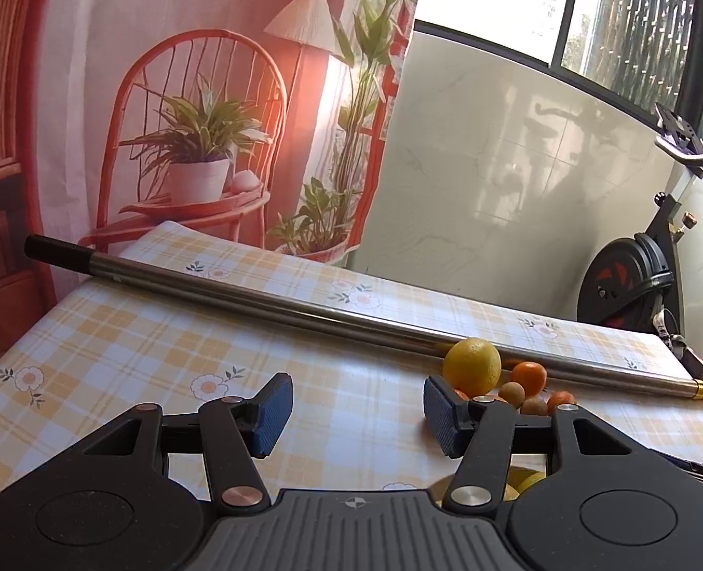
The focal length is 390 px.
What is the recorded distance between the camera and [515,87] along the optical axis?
119.9 cm

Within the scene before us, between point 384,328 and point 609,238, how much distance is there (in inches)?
59.91

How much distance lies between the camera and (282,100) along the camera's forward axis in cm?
75.5

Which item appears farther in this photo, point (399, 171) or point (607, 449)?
point (399, 171)

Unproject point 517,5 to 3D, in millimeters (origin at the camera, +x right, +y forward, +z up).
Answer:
(654, 1134, 1113)

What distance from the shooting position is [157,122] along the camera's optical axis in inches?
21.36

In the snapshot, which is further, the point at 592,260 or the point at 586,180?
the point at 592,260

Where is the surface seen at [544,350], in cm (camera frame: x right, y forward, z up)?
(25.2, 46.0, -8.4)

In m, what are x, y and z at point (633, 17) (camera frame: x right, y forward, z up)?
(1.288, 1.089, 1.238)

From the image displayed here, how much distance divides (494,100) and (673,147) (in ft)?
2.229

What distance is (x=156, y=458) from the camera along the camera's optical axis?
71mm

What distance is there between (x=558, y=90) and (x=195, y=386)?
1.513 m

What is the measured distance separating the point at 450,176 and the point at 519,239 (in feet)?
1.297

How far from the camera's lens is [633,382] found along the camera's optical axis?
0.394m

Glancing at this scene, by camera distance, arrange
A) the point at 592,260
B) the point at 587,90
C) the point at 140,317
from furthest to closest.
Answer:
the point at 592,260 → the point at 587,90 → the point at 140,317

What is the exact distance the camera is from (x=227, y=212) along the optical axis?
2.529 feet

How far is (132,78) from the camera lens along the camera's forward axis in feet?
1.520

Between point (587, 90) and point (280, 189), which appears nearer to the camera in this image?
point (280, 189)

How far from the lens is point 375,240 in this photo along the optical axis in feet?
4.906

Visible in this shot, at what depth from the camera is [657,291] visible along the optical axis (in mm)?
958

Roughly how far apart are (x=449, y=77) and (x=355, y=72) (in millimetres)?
487

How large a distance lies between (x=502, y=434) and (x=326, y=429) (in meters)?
0.231

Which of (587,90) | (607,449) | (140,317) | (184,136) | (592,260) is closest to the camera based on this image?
(607,449)
